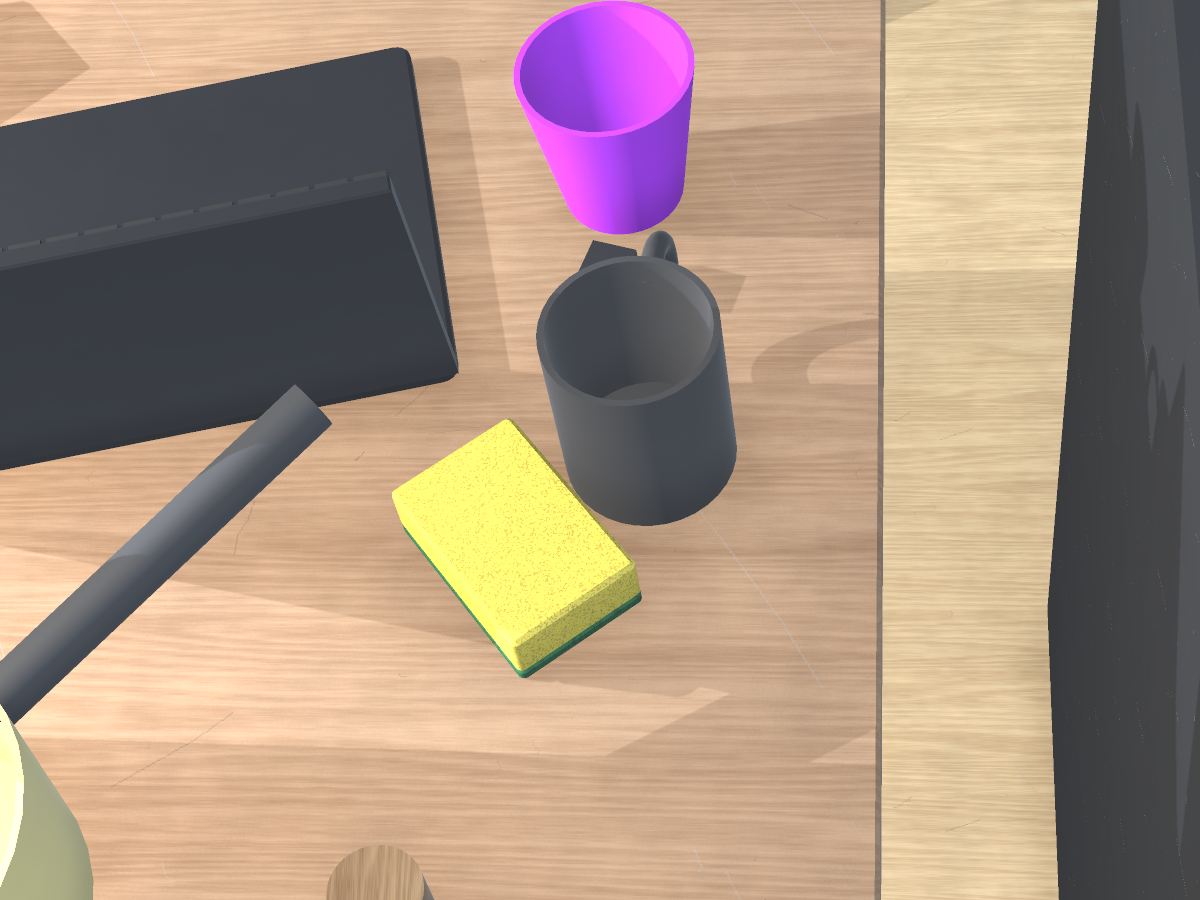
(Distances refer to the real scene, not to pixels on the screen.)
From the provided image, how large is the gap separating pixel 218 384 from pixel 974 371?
47.22 inches

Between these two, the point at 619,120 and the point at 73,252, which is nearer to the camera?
the point at 73,252

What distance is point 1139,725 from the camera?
112.5 centimetres

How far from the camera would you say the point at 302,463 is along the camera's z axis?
104.9cm

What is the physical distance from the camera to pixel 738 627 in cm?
97.6

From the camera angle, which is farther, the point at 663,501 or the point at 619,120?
the point at 619,120

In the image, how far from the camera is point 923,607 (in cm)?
197.8

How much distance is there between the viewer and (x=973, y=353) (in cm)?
211.6

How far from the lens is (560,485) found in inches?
38.92

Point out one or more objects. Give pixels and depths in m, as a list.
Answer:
- mug (637, 355): 1.028 m
- cup (610, 91): 1.103 m

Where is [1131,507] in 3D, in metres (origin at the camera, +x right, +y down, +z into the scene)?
(0.266, 0.029, 1.161)

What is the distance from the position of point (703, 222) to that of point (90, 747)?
37.2 centimetres

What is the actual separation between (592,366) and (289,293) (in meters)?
0.147

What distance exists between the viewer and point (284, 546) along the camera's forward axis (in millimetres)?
1025

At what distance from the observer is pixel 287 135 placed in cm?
114.3

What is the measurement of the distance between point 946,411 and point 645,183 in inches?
41.95

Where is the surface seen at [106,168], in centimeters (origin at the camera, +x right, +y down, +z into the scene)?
(-24.4, -13.9, 114.5)

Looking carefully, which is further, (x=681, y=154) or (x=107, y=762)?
(x=681, y=154)
